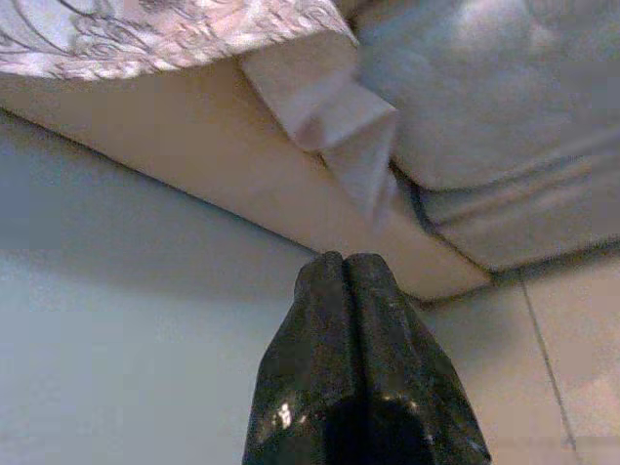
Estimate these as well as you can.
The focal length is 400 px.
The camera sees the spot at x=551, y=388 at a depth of 615 mm.
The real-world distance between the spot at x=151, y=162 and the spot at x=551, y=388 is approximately 657 mm.
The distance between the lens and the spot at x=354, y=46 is 235 mm.
